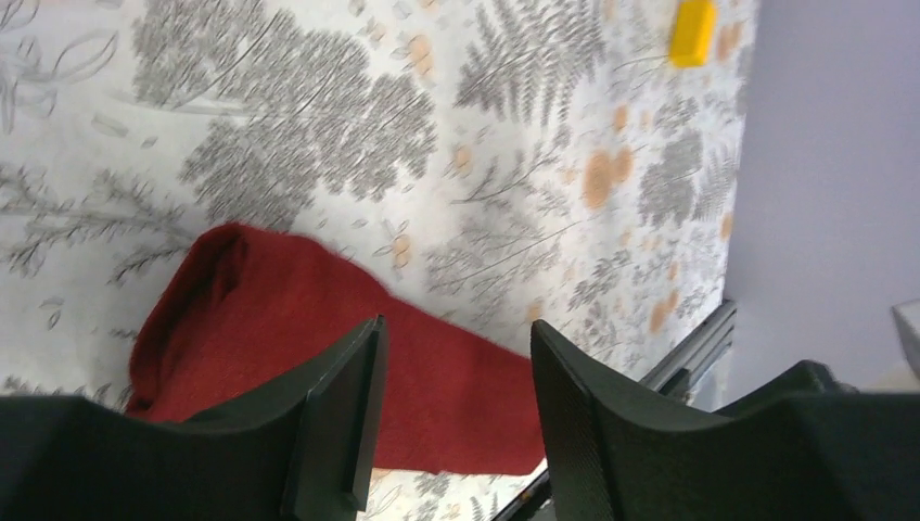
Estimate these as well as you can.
Distance from the end of the fingers to the red cloth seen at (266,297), please.
Options: 57 millimetres | 80 millimetres
80 millimetres
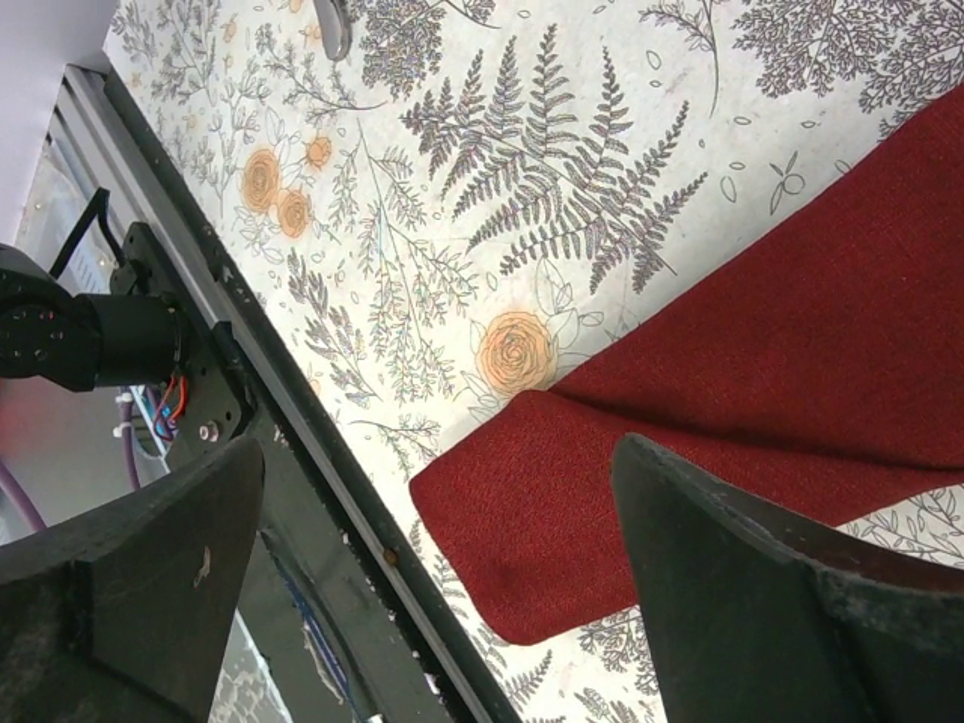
Distance from the end of the fingers to the red cloth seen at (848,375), please.
Options: 129 millimetres | 64 millimetres
129 millimetres
